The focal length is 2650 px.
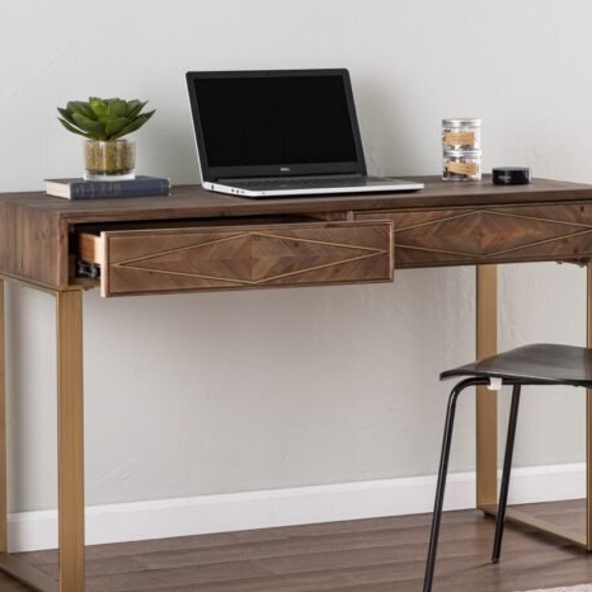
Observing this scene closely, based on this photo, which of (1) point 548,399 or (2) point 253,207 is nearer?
(2) point 253,207

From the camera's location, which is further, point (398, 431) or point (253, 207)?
point (398, 431)

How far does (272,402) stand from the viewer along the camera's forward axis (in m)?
5.55

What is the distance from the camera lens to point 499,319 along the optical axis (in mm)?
5867

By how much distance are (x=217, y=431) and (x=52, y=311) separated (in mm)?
481

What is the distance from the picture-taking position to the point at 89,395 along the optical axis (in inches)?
210

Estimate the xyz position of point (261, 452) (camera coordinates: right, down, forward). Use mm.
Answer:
(-73, 329, 5555)

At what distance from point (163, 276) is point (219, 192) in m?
0.62

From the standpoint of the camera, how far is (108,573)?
16.4ft

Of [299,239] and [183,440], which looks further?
[183,440]

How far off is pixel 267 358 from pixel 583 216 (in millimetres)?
815

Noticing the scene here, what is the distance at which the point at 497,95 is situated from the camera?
5.75 m

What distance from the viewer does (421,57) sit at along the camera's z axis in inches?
222

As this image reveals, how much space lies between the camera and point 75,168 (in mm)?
5232

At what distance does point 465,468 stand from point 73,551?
4.79ft

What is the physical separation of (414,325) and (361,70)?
0.58 metres

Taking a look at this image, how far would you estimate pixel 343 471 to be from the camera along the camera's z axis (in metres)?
5.68

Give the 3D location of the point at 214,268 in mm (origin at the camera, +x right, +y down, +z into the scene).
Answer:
(-139, -46, 4486)

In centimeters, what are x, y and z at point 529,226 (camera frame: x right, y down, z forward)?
(44, -13, 499)

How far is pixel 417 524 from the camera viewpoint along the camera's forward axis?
18.4 ft

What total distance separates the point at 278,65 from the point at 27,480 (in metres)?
0.99
